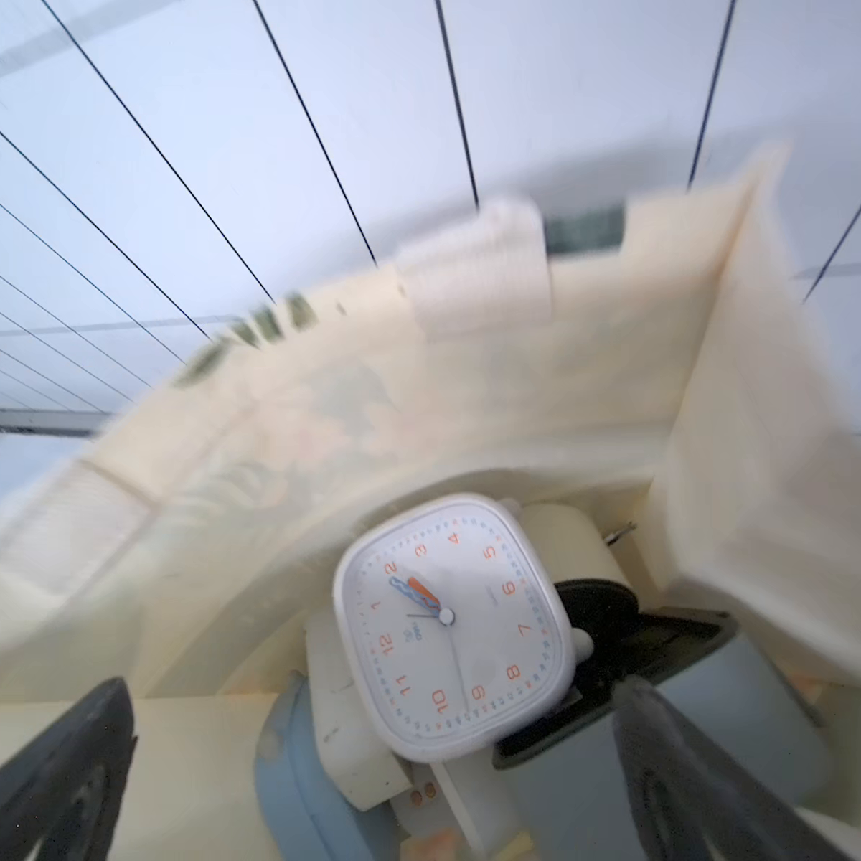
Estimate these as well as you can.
Query: I'm wondering whether the white square alarm clock at column 456, row 626 is less wide than 0.12m.
Result: yes
Query: What distance separates the white square alarm clock at column 456, row 626 from the camera? Measure in metres.
Result: 0.182
